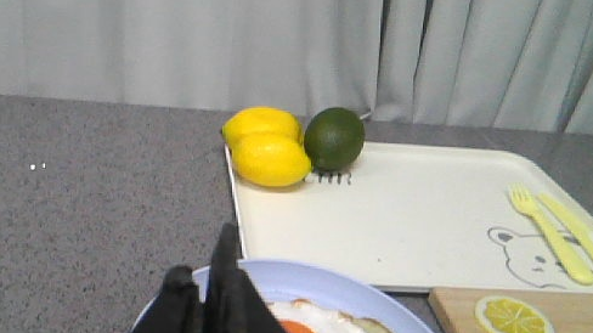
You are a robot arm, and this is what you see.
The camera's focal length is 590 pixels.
Treated as a south-up map, would the lime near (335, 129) lie to the north of the lemon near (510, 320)?
No.

In Hebrew reading order, which of the lime or the lemon would be read last?
The lime.

After a horizontal flip of the image, would the lime sit on the right side of the lemon?
Yes.

